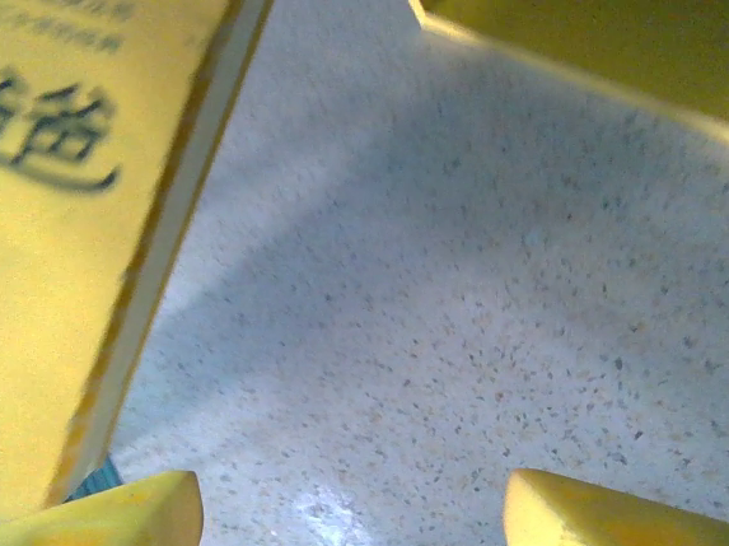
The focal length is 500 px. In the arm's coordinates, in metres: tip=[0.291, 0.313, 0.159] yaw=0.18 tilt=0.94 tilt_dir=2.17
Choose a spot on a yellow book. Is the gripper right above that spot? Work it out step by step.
Yellow book: at (83, 108)
Spot straight below the gripper: (519, 498)
Offset right in the picture ≈ -0.020 m
Offset up in the picture ≈ 0.058 m
Picture right, in the arm's axes = (cos(yaw), sin(yaw)) = (cos(0.18), sin(0.18)) = (0.984, 0.179)
Picture up, in the arm's axes = (-sin(yaw), cos(yaw)) = (-0.179, 0.984)
Move = offset right · picture right + offset up · picture up = -0.020 · (0.984, 0.179) + 0.058 · (-0.179, 0.984) = (-0.030, 0.053) m
Target = tip + move = (0.291, 0.313) + (-0.030, 0.053) = (0.261, 0.366) m
Length of the move = √((-0.030)² + 0.053²) = 0.061 m
Lined up (within 0.02 m)? 0.061 ≥ 0.02, so no
